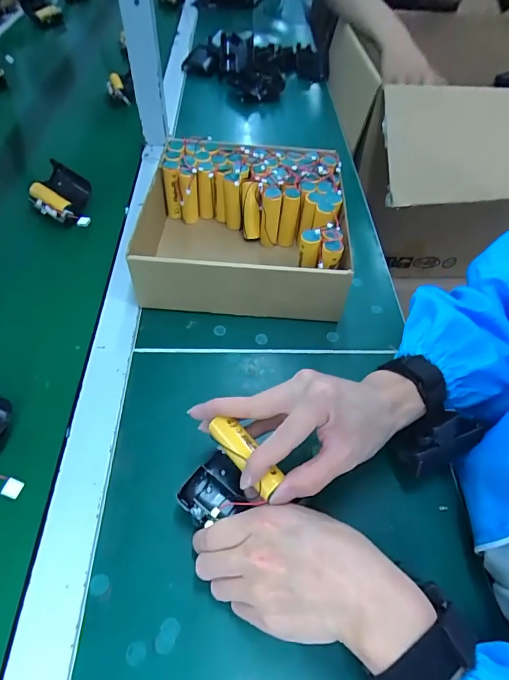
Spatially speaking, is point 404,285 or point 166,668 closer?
point 166,668

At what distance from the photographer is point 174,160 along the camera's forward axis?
0.521 metres

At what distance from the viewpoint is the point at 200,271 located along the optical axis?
1.342 feet

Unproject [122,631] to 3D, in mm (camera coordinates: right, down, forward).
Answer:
(-90, 199, 282)

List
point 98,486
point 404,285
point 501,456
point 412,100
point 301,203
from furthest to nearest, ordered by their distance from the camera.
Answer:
point 404,285 > point 412,100 > point 301,203 > point 98,486 > point 501,456

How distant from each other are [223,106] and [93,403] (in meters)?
0.678

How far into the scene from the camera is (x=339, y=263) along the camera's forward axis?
425mm

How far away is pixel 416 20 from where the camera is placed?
0.875m

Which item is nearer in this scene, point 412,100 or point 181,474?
point 181,474

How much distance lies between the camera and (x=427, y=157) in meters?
0.615

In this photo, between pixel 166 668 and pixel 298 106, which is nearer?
pixel 166 668

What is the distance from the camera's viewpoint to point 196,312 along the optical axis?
45.9 cm

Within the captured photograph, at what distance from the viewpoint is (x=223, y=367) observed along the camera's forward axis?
42.8cm

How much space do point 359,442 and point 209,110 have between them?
2.506 feet

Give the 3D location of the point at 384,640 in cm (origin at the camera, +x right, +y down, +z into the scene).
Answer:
(7.3, 16.8, 22.9)

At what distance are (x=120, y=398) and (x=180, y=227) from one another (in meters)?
0.266

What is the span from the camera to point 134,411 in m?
0.386

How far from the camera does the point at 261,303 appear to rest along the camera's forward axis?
0.441 meters

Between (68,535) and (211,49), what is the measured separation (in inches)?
37.74

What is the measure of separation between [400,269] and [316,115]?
378 mm

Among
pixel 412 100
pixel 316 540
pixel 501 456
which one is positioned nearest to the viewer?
pixel 316 540

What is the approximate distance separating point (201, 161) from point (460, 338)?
0.374m

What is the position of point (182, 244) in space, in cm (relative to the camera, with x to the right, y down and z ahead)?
(-9.7, -12.9, 55.2)
